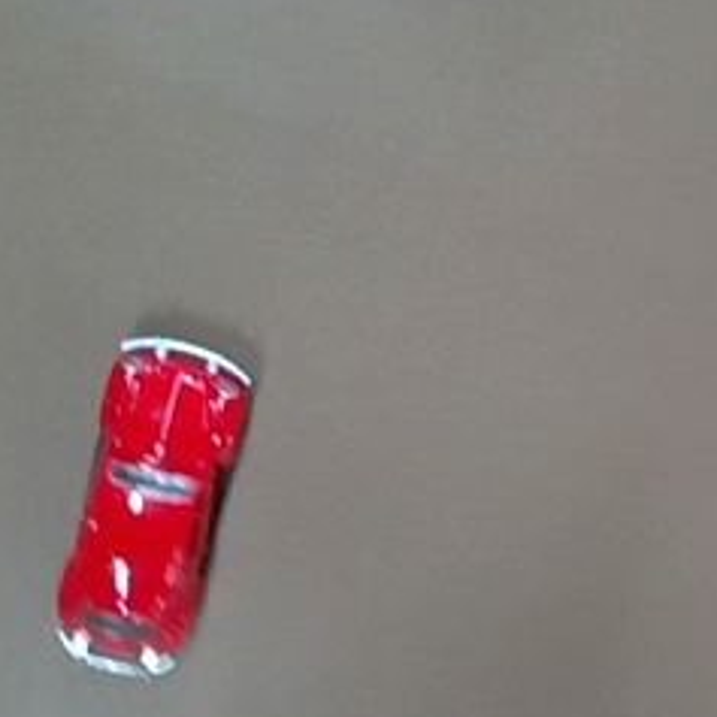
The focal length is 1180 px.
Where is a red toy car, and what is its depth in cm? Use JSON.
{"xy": [180, 397], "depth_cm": 38.5}
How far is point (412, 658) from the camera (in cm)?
44.5
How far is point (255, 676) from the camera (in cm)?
43.7
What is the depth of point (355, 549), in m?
0.431
